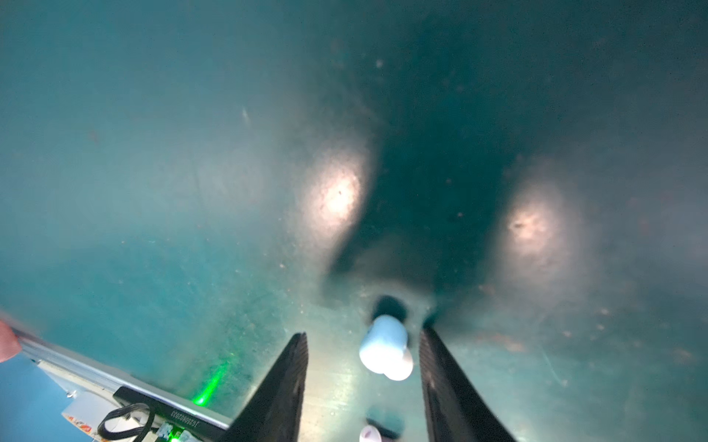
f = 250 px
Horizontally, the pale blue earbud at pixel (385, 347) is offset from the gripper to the right.
